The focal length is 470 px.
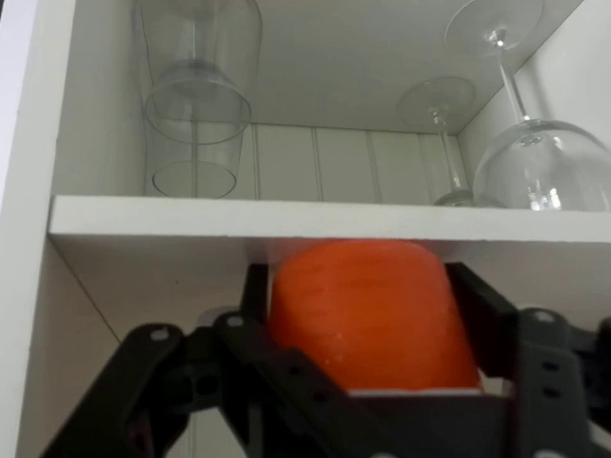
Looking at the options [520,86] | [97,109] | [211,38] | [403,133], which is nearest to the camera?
[97,109]

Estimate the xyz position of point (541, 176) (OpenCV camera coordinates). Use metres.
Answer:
(0.160, -0.036, 0.333)

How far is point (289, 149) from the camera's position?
0.503 metres

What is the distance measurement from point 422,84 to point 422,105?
0.031m

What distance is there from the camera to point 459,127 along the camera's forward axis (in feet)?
1.753

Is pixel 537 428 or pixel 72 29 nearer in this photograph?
pixel 537 428

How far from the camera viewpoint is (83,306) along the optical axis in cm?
16.3

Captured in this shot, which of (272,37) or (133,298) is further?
(272,37)

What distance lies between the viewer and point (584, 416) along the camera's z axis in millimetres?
83

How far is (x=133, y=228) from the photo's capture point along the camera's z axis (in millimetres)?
130

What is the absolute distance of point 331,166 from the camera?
50.5 centimetres

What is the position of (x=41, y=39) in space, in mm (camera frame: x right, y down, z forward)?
(-85, -61, 145)

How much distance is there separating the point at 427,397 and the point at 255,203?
2.93 inches

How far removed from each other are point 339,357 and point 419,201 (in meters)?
0.403

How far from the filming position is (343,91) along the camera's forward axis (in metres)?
0.467

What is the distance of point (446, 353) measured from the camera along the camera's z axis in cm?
13.3

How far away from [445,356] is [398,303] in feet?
0.061

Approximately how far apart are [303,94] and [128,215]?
362 mm

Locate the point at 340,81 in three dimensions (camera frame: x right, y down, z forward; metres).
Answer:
(0.032, -0.141, 0.451)

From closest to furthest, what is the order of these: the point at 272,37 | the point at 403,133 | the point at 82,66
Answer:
the point at 82,66, the point at 272,37, the point at 403,133

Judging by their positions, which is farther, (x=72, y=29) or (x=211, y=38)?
(x=211, y=38)

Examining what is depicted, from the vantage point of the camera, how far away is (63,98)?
0.141m

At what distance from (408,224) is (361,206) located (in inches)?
0.66
